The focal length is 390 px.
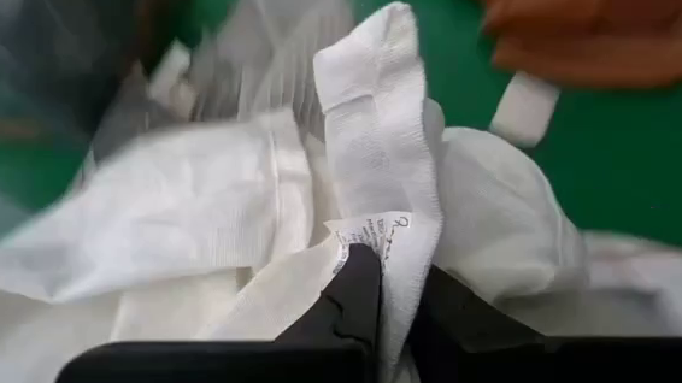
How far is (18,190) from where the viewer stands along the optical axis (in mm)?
267

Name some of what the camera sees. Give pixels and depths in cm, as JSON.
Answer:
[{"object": "white towel", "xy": [372, 122], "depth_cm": 11.0}]

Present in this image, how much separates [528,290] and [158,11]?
1.159ft

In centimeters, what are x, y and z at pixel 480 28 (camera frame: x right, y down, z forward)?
(11.5, -13.5, 32.2)

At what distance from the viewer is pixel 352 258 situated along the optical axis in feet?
0.306

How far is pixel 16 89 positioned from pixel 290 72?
161 millimetres

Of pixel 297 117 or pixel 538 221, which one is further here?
pixel 297 117

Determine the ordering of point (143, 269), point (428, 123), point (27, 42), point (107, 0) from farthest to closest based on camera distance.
point (107, 0) > point (27, 42) > point (143, 269) > point (428, 123)

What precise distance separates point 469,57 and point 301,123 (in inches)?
6.07

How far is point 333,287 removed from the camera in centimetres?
7.9

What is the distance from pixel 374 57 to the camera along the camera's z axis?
111mm

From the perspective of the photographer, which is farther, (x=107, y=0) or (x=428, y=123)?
(x=107, y=0)

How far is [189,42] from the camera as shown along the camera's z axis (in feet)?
1.083

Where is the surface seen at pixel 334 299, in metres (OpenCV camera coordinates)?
(-0.001, 0.020, 0.073)

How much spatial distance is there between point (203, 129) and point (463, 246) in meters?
0.144

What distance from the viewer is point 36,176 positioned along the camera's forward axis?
27.2 cm

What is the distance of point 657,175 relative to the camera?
251 millimetres

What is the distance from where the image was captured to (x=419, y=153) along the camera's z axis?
9.9 cm
